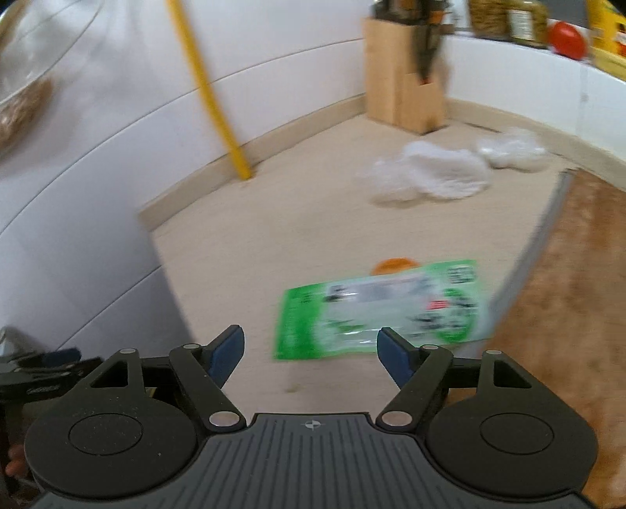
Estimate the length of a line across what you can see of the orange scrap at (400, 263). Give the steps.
True size ≈ 4.3 cm
Opposite edges: (372, 269), (417, 261)
Size in pixels = √((417 - 372)² + (269 - 261)²) = 46 px
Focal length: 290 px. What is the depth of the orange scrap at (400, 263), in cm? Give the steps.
Depth = focal length × true size / size in pixels = 290 × 4.3 / 46 = 27.1 cm
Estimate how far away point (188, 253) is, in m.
0.36
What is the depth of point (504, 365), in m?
0.07
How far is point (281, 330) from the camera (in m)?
0.24
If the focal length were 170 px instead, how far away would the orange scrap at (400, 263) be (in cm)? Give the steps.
Depth = focal length × true size / size in pixels = 170 × 4.3 / 46 = 15.9 cm
